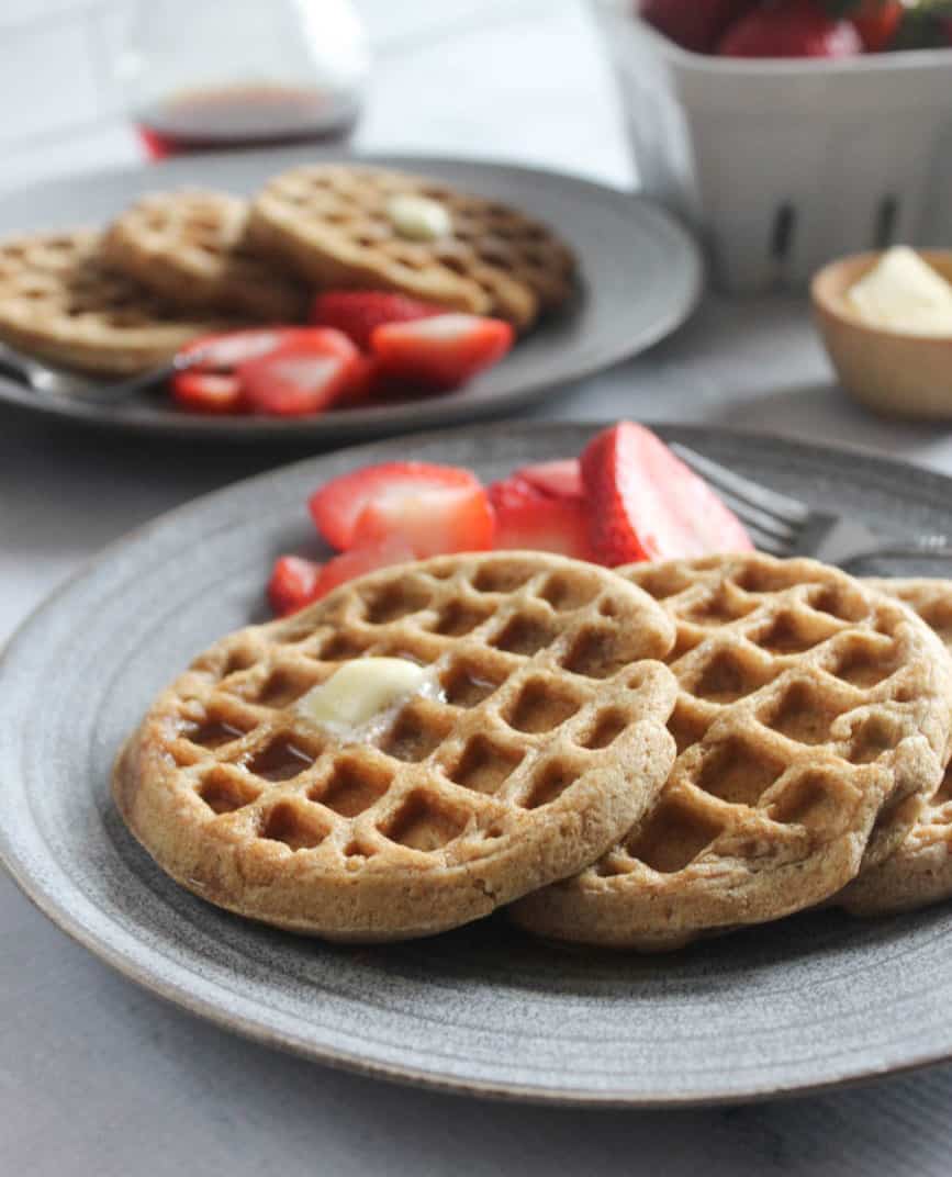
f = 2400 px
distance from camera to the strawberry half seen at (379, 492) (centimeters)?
52.6 centimeters
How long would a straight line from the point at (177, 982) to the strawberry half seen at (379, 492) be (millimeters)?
168 millimeters
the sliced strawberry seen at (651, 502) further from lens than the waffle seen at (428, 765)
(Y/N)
Y
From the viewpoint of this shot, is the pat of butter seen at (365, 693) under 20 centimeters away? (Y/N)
N
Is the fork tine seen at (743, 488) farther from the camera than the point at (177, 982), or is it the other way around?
the fork tine seen at (743, 488)
